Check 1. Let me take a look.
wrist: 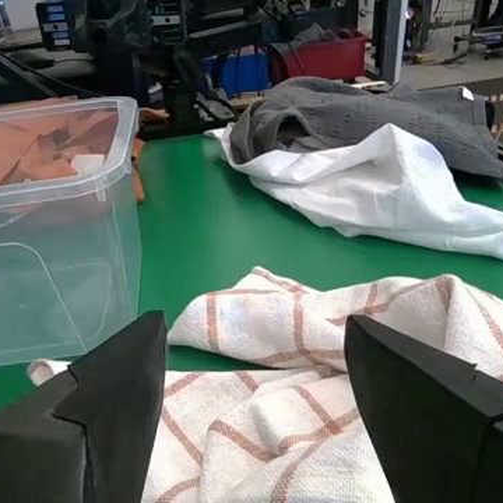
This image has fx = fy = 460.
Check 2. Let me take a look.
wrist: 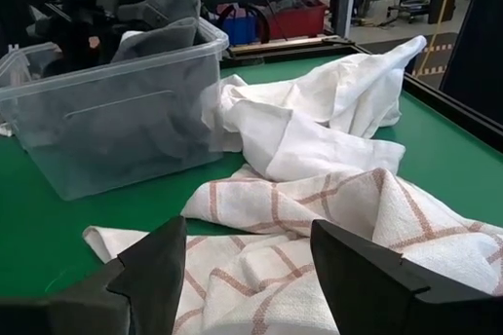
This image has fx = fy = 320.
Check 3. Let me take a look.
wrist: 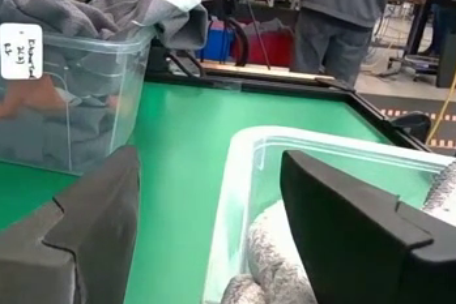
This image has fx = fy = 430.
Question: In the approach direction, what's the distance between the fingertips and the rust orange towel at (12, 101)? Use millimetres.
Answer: 292

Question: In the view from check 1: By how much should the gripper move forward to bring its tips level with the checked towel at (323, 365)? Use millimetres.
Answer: 151

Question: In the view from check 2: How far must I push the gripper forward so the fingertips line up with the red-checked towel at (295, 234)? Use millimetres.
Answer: 152

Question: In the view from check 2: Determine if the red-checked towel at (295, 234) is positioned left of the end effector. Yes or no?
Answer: no

